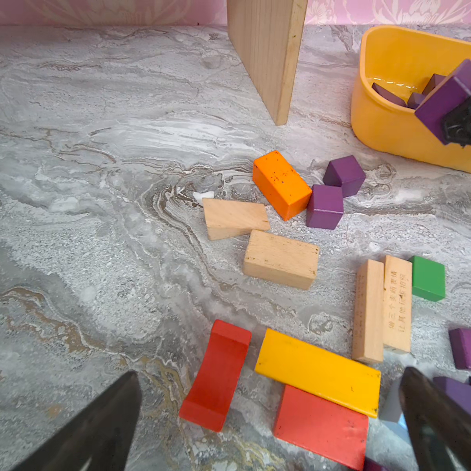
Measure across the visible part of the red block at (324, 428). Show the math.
Actual span ~ 6.2 cm
Edges: (278, 410), (365, 445)
Span in pixels = sqrt((365 - 278)**2 + (445 - 410)**2) = 94 px
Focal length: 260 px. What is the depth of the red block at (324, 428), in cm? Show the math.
Depth = focal length * actual span / span in pixels = 260 * 6.2 / 94 = 17.1 cm
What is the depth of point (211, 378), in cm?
18.6
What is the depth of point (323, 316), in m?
0.227
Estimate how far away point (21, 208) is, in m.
0.244
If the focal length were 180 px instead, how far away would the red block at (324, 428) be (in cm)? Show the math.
Depth = focal length * actual span / span in pixels = 180 * 6.2 / 94 = 11.9 cm
